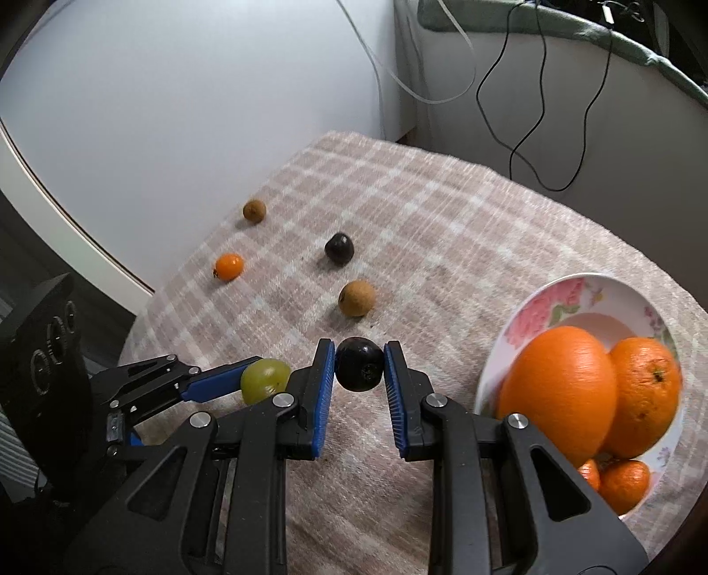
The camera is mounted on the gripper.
Operator: the small black fruit located at (359, 363) or the spot at (133, 240) nearer to camera
Robot: small black fruit located at (359, 363)
Operator: How far do you reckon the spot at (366, 179) is from the spot at (473, 174)? Answer in mm. No need to be exact. Leave out the unit.
Robot: 116
Operator: Any flowered plate in view?
Robot: Yep
